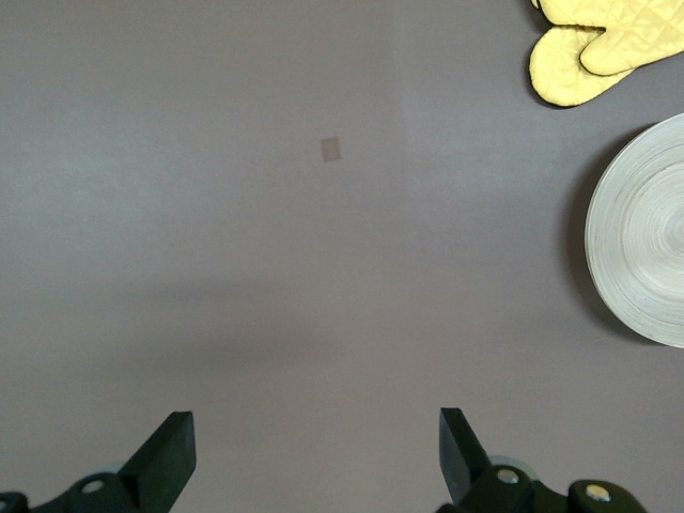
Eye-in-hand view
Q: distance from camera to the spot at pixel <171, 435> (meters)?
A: The camera is 0.132m from the spot at pixel <171, 435>.
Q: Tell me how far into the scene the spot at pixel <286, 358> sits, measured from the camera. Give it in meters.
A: Close to 0.580m.
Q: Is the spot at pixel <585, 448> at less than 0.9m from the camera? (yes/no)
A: Yes.
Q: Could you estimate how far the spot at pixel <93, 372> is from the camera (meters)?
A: Roughly 0.592m from the viewpoint.
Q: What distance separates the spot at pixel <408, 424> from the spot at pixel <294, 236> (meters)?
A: About 0.311m, straight-line.
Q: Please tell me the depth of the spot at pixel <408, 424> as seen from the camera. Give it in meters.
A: The depth is 0.588m.
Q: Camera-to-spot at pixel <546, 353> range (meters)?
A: Approximately 0.571m.
